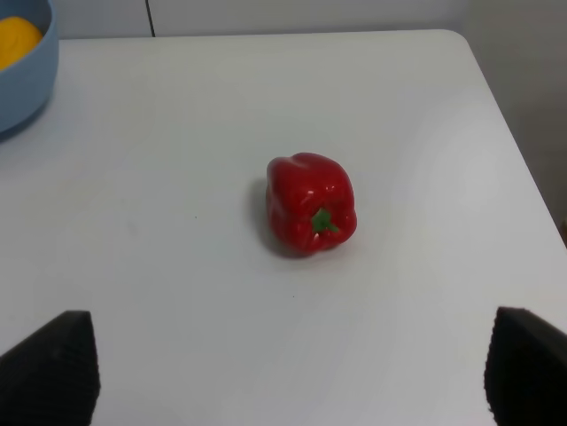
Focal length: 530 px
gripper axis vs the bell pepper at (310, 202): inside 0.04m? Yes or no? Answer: No.
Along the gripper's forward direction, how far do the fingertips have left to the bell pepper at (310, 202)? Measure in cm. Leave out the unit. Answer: 29.2
